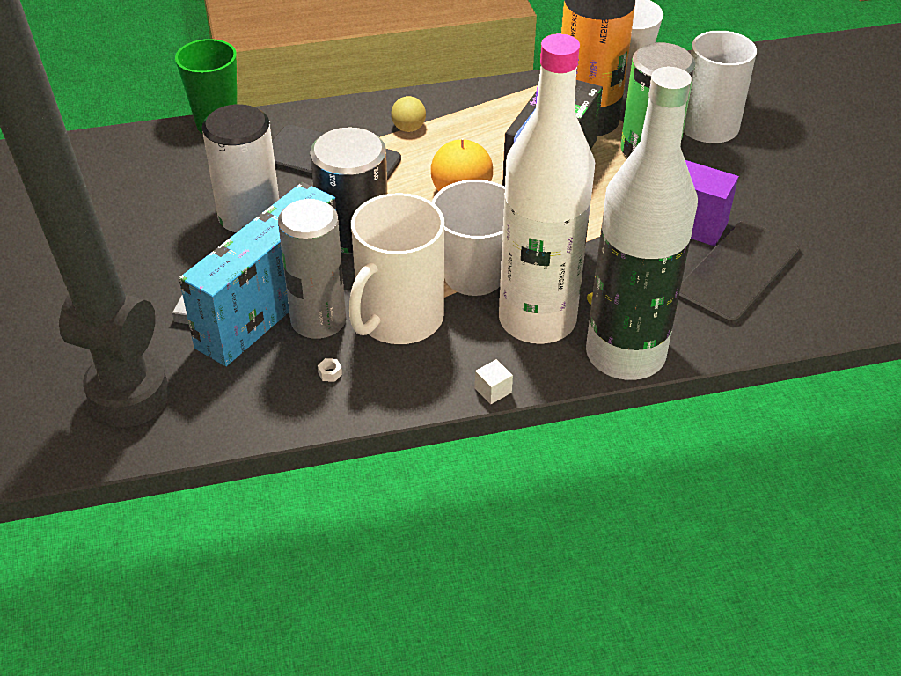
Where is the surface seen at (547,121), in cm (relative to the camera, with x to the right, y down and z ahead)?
(8.0, -17.7, 95.5)

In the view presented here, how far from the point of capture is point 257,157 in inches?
45.26

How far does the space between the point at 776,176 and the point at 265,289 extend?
0.586 m

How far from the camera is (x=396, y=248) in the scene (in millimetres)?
1127

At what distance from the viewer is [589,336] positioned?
1.081m

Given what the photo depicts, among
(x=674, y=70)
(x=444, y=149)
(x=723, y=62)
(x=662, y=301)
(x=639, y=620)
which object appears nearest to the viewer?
(x=674, y=70)

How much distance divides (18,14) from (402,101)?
615 mm

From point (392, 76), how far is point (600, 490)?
1.020 m

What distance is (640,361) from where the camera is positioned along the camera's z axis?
3.479 ft

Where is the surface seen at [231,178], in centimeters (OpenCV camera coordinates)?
(-21.7, -15.9, 115.8)

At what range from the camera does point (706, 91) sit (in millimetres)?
1289

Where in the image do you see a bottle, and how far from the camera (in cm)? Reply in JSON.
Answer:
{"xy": [546, 207], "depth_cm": 99.0}

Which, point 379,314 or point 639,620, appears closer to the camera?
point 379,314

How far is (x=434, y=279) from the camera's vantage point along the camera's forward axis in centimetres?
106.8

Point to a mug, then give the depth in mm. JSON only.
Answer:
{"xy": [719, 85], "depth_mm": 1278}

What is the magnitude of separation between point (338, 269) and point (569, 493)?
1169 mm

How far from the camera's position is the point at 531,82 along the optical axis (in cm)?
141.5

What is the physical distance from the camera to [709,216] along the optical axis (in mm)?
1185

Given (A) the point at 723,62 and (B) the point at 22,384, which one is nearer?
(B) the point at 22,384
